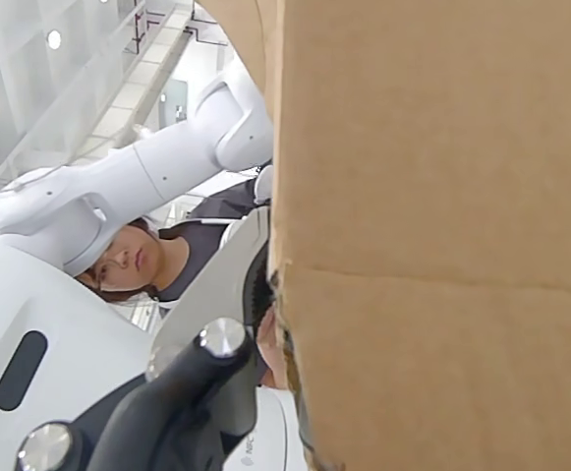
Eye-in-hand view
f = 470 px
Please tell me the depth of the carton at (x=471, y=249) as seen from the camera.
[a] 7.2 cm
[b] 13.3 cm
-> [a]
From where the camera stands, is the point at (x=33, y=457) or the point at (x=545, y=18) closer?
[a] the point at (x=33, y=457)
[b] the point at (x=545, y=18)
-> [a]
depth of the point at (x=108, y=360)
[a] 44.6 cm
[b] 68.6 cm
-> [a]
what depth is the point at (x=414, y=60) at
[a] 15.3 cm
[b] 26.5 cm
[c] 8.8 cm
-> [c]
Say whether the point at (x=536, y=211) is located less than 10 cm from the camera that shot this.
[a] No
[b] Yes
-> [b]
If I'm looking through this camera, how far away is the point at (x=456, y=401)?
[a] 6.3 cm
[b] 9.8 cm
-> [a]
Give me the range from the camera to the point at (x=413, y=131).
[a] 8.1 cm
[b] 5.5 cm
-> [a]
